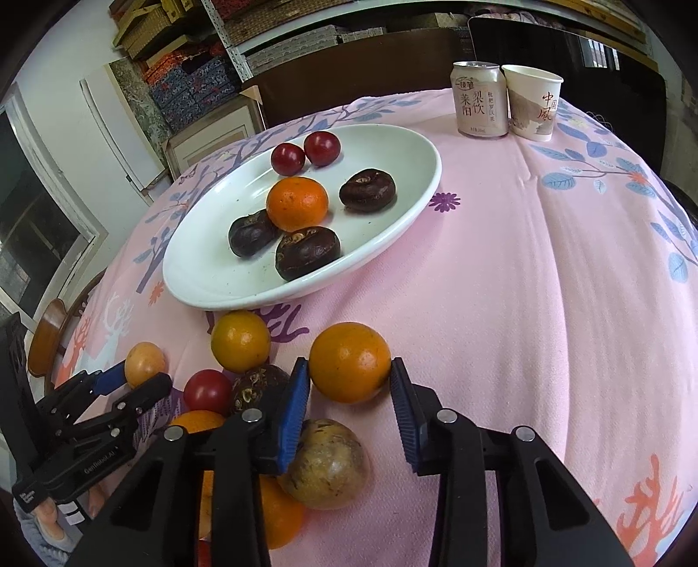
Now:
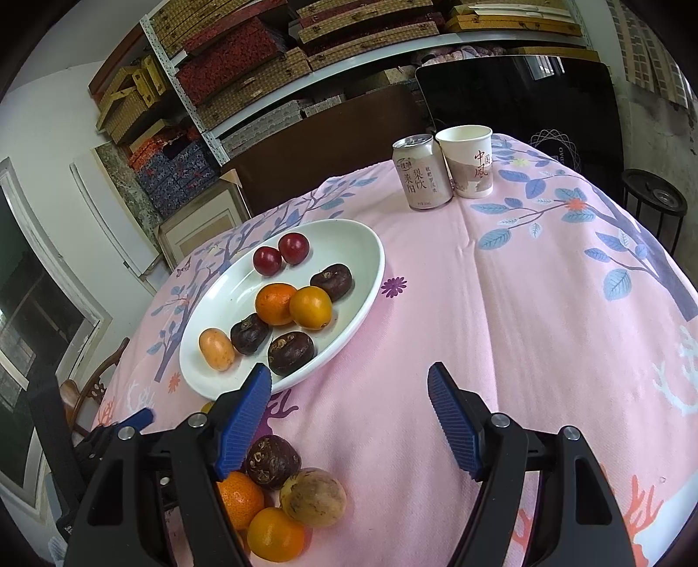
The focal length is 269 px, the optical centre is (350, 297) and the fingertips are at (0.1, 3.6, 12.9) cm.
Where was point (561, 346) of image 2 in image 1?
[634, 310]
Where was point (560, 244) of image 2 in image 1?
[626, 207]
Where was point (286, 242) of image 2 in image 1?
[314, 140]
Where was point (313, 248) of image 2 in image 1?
[345, 152]
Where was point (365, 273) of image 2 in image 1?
[410, 181]
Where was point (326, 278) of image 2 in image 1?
[360, 183]
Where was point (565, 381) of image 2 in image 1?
[638, 351]
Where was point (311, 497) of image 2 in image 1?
[325, 468]
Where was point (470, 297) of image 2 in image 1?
[536, 229]
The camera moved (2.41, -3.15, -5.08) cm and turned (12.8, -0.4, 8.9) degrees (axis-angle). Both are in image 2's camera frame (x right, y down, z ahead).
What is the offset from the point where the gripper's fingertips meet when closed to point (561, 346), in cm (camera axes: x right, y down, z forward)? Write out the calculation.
Match in image 1: (634, 310)
Lens distortion: too large to triangulate
Estimated depth ~ 13.9 cm
Right of the camera ~ 14.3 cm
Down from the camera ~ 3.3 cm
Offset = (right, down, depth) - fingertips = (14.3, 3.3, 13.9) - (0.1, 3.6, 12.9) = (14.2, -0.3, 1.0) cm
Would the fingertips close on that exact spot? no
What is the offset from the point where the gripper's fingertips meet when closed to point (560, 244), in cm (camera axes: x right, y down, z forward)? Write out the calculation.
Match in image 1: (626, 207)
Lens distortion: too large to triangulate
Estimated depth ~ 18.8 cm
Right of the camera ~ 19.3 cm
Down from the camera ~ -5.0 cm
Offset = (right, down, depth) - fingertips = (19.3, -5.0, 18.8) - (0.1, 3.6, 12.9) = (19.2, -8.6, 5.9) cm
Would the fingertips close on that exact spot? no
